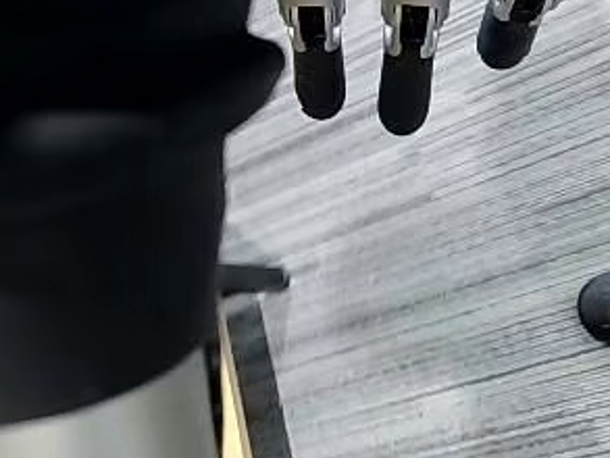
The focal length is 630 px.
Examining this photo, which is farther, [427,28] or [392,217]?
[392,217]

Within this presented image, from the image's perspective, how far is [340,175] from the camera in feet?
2.239

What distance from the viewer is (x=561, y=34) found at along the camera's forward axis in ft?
1.860

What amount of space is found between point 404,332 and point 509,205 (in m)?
0.162

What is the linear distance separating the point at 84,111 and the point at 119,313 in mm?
19

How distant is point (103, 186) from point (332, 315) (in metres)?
0.634

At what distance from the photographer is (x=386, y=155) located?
0.655 m

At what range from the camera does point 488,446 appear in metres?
0.585

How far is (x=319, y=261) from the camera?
2.259ft

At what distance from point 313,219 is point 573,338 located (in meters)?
0.289

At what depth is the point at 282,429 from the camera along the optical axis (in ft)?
2.293

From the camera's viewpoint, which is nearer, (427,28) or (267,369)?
(427,28)

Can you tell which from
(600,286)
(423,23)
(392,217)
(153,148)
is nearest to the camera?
(153,148)

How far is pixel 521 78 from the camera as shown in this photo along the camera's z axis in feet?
1.919

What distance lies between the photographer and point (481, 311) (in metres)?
0.594

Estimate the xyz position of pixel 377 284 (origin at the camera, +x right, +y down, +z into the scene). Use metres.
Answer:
(0.075, 0.055, 0.651)

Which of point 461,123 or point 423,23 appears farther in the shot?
point 461,123

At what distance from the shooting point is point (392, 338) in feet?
2.100

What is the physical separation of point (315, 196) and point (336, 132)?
2.95 inches

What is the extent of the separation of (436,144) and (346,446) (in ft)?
1.031

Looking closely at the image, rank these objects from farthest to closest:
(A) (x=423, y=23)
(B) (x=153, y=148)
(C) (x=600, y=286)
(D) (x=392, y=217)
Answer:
(D) (x=392, y=217) → (C) (x=600, y=286) → (A) (x=423, y=23) → (B) (x=153, y=148)

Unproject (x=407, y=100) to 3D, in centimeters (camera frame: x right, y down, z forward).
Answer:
(2.8, -3.5, 16.9)

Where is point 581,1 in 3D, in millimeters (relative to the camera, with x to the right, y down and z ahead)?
(264, -217, 558)
